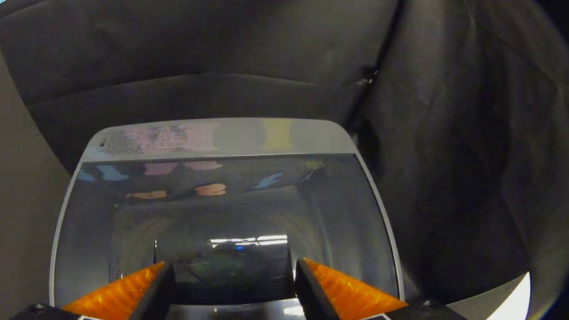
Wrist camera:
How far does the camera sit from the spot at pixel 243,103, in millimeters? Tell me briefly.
The camera is separated from the spot at pixel 243,103 by 773 millimeters.
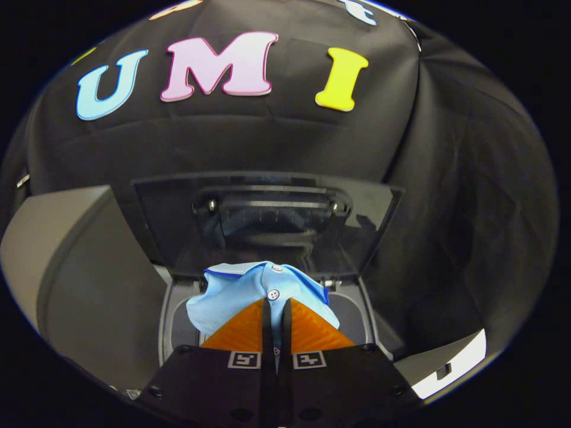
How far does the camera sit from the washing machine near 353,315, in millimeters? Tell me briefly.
The camera is separated from the washing machine near 353,315 by 286 millimeters.
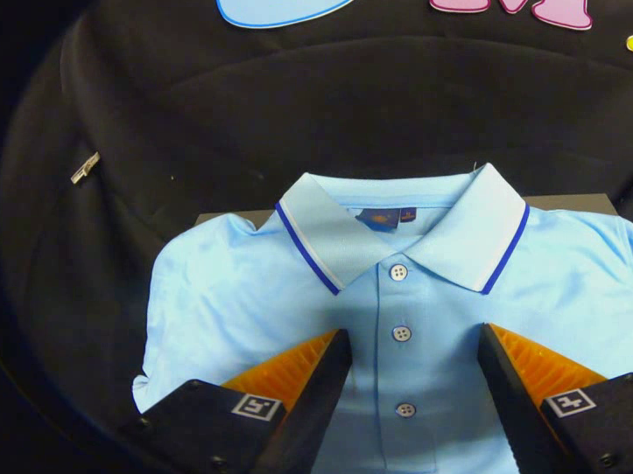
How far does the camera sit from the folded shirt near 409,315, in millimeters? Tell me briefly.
The camera is separated from the folded shirt near 409,315 by 136 millimeters.
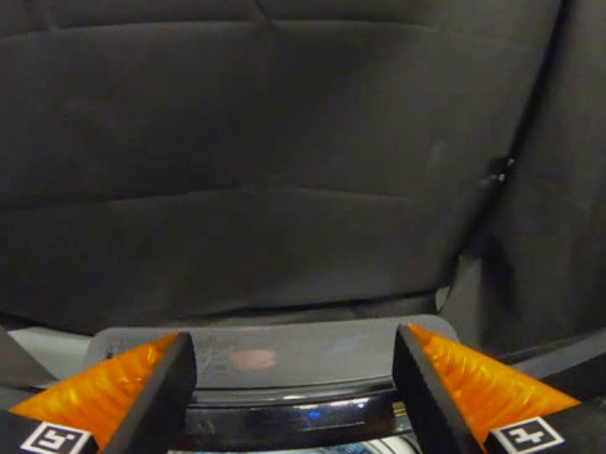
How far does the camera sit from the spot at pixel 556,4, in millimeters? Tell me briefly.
The camera is separated from the spot at pixel 556,4 by 529 millimeters.
